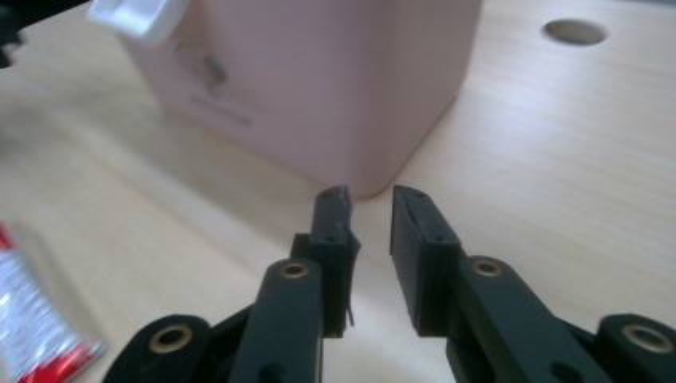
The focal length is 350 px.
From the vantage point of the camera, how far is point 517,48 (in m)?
0.299

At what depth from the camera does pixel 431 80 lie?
7.68 inches

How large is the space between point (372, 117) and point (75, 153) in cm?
22.2

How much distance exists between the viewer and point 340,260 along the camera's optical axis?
0.244ft

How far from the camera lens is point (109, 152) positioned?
24.6 cm

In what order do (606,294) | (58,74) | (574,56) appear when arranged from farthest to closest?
(58,74) → (574,56) → (606,294)

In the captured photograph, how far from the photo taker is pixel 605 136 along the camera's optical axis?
0.737 feet

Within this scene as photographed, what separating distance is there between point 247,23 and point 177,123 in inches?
5.52

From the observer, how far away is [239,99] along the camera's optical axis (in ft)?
0.654

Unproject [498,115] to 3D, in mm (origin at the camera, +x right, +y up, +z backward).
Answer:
(114, 54, -245)

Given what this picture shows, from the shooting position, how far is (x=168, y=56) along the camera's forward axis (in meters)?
0.215

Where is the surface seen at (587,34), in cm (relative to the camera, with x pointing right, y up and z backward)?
(22.9, 14.4, -31.5)

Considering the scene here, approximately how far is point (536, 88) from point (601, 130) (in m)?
0.055

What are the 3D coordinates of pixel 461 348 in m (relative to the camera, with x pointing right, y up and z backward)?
(0.024, -0.030, -0.067)

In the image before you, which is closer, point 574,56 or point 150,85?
point 150,85

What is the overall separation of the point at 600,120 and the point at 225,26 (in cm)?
24.4

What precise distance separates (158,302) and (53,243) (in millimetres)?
84

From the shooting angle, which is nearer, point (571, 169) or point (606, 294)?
point (606, 294)

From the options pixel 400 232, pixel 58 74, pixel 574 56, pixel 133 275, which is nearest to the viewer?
pixel 400 232

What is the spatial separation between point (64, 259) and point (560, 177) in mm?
290

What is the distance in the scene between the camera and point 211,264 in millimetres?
184

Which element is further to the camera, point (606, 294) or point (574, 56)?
point (574, 56)

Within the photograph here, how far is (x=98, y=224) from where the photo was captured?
20.6 centimetres
